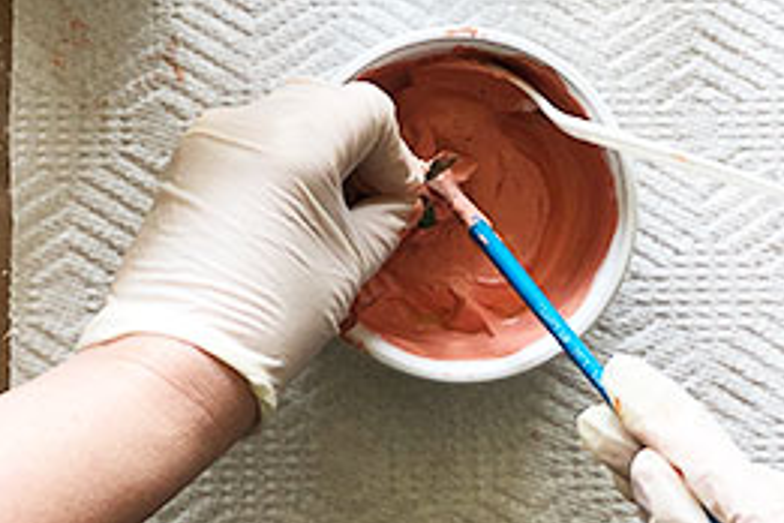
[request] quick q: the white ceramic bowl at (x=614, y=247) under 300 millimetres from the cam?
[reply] No.
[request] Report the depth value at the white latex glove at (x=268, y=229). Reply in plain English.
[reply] Measured from the camera, the white latex glove at (x=268, y=229) is 609 millimetres away.
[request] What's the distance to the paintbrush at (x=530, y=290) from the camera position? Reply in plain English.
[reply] The paintbrush at (x=530, y=290) lies at roughly 614 millimetres from the camera.
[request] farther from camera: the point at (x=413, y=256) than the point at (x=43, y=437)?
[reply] Yes.
